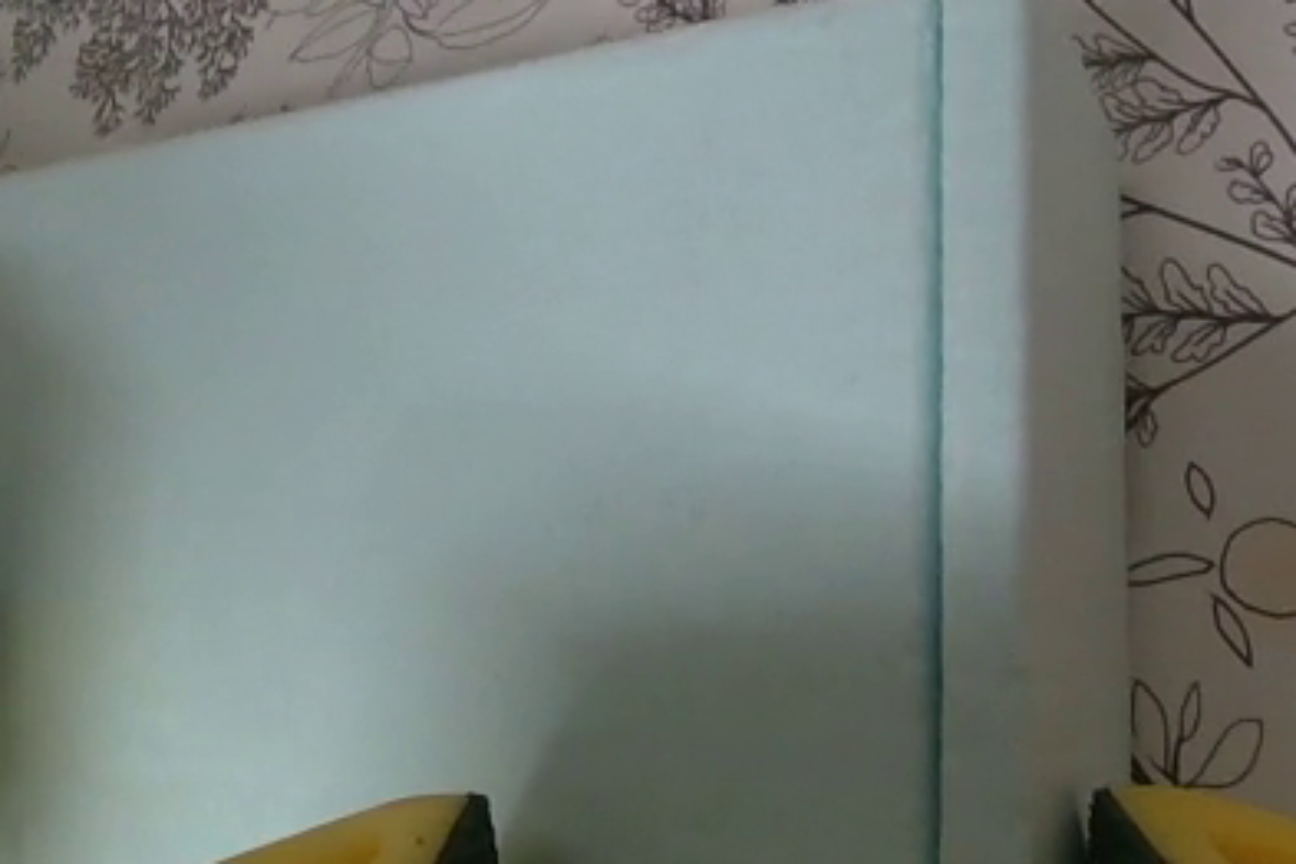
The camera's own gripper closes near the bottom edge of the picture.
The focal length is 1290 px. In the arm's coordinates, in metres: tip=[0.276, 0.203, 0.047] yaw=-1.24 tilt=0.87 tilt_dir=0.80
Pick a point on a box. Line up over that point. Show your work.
Box: at (443, 466)
Where the gripper would land: (794, 852)
Gap right in the image ≈ -0.026 m
Gap up in the image ≈ 0.030 m
Image right, in the arm's axes = (cos(yaw), sin(yaw)) = (cos(-1.24), sin(-1.24)) = (0.325, -0.946)
Image up, in the arm's axes = (-sin(yaw), cos(yaw)) = (0.946, 0.325)
Move = gap right × image right + gap up × image up = -0.026 × (0.325, -0.946) + 0.030 × (0.946, 0.325) = (0.020, 0.034) m
Target = tip + move = (0.276, 0.203) + (0.020, 0.034) = (0.296, 0.237) m
Length of the move = √(0.020² + 0.034²) = 0.039 m
Lined up already (within 0.02 m)? 0.039 ≥ 0.02, so no
